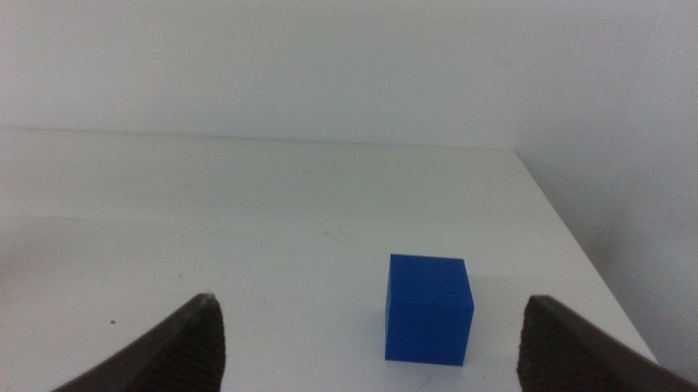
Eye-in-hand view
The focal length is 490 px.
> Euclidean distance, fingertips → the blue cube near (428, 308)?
The blue cube near (428, 308) is 17.8cm away.
